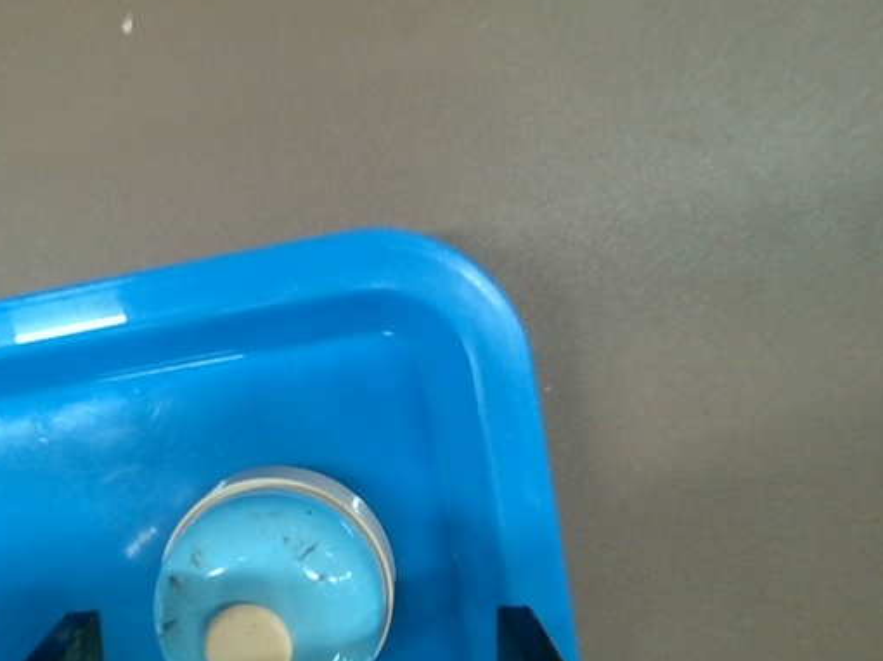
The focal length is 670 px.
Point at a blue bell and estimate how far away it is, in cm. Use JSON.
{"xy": [274, 594], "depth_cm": 15.3}
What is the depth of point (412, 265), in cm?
15.2
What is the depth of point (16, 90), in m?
0.192
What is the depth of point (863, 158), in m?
0.171
